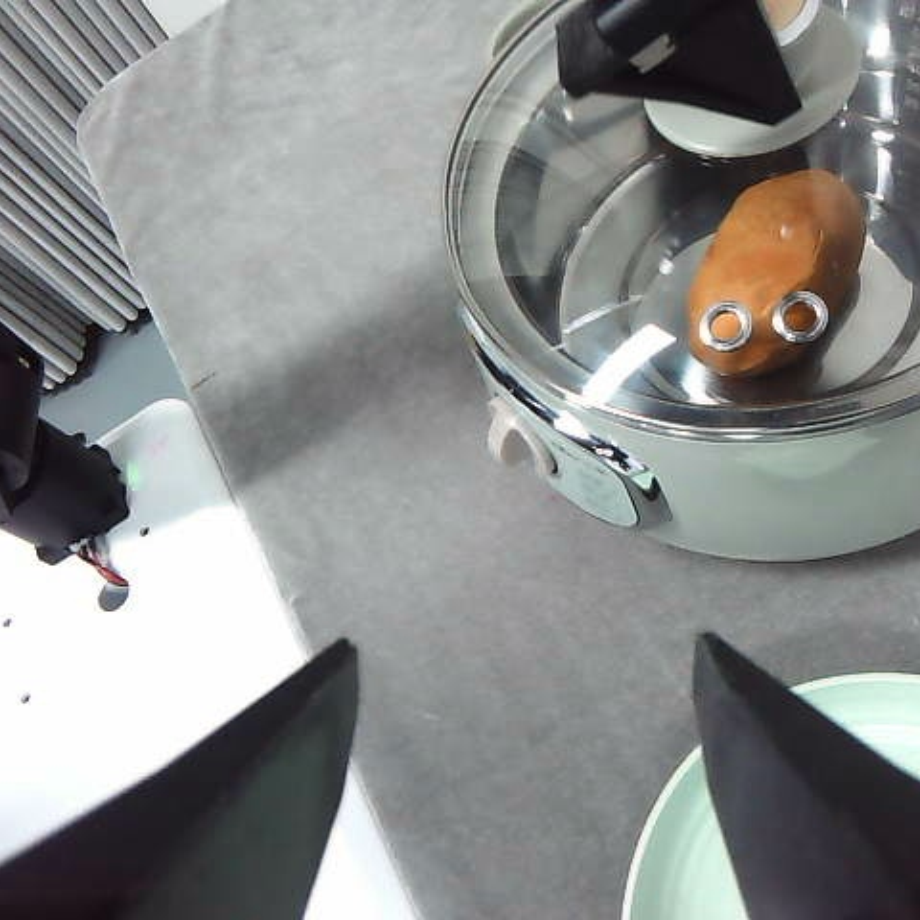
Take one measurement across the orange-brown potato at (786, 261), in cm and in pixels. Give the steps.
Actual span: about 9.2 cm
Endpoints: (716, 375), (840, 177)
Span in pixels = sqrt((840 - 716)^2 + (375 - 177)^2) = 234 px
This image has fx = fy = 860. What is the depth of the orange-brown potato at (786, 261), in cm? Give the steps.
Depth = focal length * actual span / span in pixels = 860 * 9.2 / 234 = 33.8 cm
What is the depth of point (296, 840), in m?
0.098
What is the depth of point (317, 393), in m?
0.500
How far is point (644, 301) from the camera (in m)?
0.429
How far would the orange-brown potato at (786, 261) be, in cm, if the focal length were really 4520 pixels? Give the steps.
Depth = focal length * actual span / span in pixels = 4520 * 9.2 / 234 = 177.7 cm
